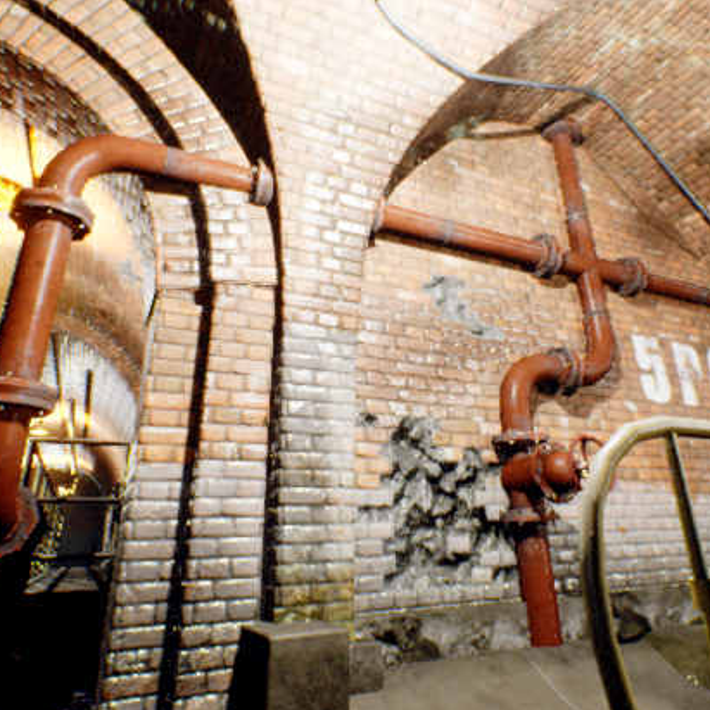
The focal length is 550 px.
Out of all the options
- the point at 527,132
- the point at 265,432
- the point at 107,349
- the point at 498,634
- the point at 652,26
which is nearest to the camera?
the point at 265,432

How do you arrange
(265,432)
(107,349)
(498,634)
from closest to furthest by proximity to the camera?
(265,432)
(498,634)
(107,349)

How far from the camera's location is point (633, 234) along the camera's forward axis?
5329 mm

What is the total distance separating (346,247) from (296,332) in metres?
0.68

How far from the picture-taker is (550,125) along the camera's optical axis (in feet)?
16.6

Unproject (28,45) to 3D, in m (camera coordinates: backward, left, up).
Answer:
(-3.37, 2.01, 1.92)

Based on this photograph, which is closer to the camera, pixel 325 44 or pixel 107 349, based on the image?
pixel 325 44

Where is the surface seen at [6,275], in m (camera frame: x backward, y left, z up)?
(-7.68, 4.67, 1.11)

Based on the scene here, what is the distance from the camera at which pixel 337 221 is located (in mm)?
3546

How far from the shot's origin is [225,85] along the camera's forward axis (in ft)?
11.8

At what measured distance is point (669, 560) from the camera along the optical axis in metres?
4.22

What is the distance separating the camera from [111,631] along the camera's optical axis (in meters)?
2.78

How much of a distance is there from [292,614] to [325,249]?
2.03 metres

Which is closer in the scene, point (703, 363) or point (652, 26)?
point (652, 26)

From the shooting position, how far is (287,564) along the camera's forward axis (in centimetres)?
292

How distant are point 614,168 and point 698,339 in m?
1.95

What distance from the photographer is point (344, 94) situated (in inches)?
137

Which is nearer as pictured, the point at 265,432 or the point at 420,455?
the point at 265,432

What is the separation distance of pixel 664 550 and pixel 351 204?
3490 mm

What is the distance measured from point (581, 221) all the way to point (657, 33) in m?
1.60

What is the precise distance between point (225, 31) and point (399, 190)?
1.64 meters

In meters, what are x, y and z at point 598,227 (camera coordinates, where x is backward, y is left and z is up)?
(-5.13, -2.37, 1.25)

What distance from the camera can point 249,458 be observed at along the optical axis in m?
3.08
